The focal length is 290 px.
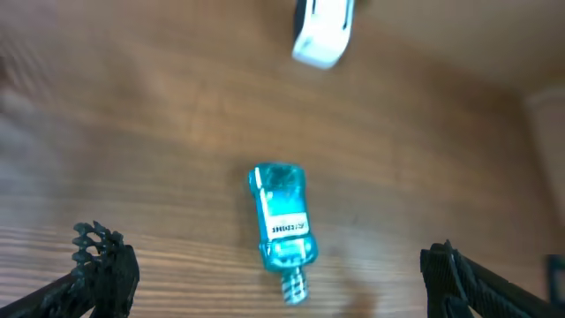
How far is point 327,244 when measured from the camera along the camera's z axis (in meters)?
0.414

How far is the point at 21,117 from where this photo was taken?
30.3cm

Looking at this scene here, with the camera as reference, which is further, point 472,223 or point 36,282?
point 472,223

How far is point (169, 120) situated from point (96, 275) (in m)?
0.324

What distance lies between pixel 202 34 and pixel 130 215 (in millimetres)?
289

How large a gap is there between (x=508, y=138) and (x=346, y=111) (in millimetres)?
552

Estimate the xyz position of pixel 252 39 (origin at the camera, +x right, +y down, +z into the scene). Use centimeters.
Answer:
(-5.3, -20.3, 48.3)

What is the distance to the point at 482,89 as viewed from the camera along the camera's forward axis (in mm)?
800

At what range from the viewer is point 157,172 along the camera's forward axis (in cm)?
34.5

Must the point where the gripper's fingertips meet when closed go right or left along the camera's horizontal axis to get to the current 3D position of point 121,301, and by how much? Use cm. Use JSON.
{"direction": "left", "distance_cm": 4.8}

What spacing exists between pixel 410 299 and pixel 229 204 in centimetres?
32.1

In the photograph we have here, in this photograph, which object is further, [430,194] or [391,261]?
[430,194]

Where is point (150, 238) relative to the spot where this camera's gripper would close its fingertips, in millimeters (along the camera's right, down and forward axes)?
(-147, 54, 223)

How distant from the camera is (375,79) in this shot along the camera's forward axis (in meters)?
0.596

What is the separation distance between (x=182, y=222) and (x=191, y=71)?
0.704 feet

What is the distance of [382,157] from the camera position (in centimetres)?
52.5

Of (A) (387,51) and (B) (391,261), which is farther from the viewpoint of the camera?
(A) (387,51)

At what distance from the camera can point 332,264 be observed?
0.407 meters

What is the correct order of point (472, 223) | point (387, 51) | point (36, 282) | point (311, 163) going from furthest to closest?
point (387, 51) > point (472, 223) > point (311, 163) > point (36, 282)

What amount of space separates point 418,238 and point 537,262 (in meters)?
0.367

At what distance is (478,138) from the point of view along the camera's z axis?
0.702 metres

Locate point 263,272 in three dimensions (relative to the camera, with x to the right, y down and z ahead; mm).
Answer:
(-25, 142, 361)

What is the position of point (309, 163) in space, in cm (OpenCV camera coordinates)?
(4.0, 0.7, 44.8)

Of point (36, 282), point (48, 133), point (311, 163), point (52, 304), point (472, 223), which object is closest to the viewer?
point (52, 304)

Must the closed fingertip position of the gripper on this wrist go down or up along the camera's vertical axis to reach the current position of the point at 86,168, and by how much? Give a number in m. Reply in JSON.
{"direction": "up", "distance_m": 0.024}

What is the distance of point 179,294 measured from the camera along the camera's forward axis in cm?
31.2

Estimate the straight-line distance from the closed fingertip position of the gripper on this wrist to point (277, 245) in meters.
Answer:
0.257
